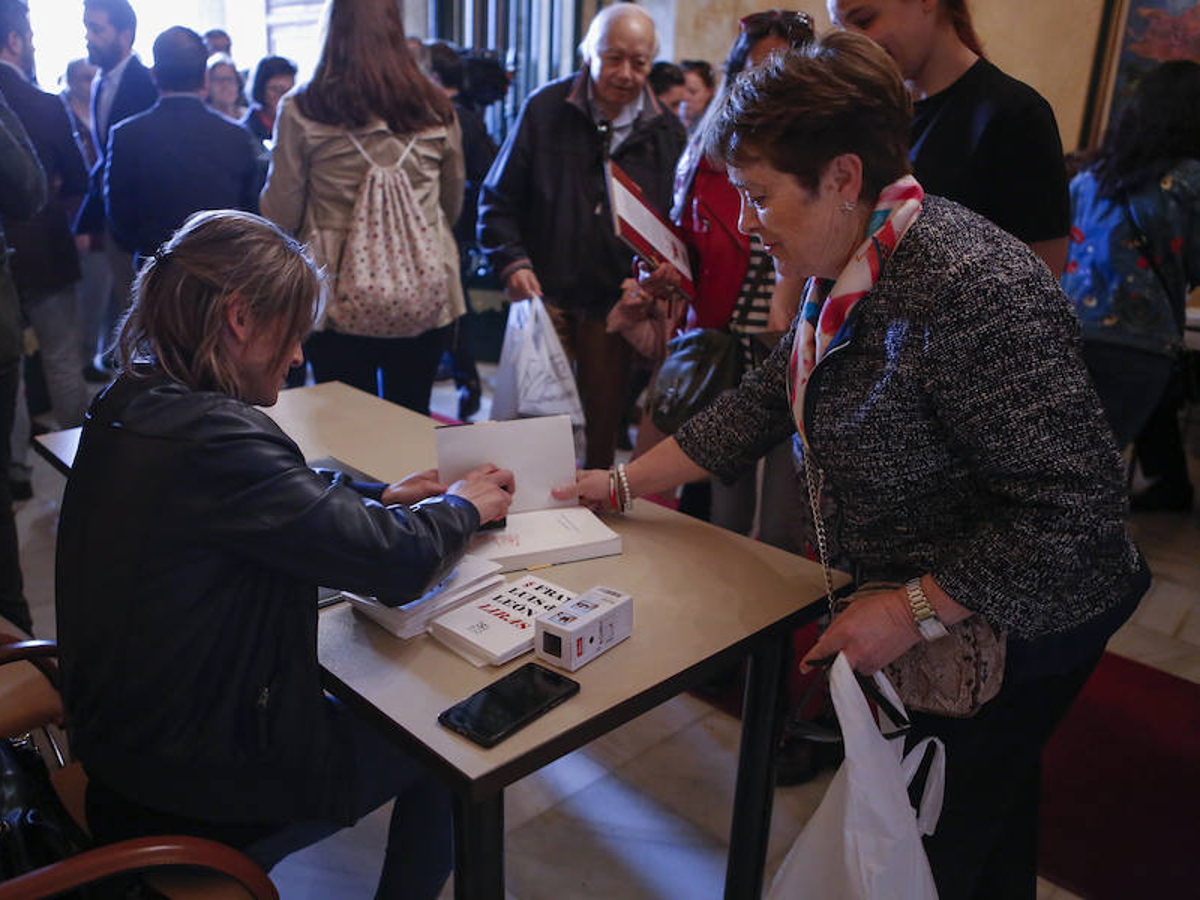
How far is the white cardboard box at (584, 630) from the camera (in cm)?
114.5
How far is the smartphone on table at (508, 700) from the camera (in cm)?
105.8
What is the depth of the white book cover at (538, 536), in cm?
144.1
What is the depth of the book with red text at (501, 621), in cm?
120.9
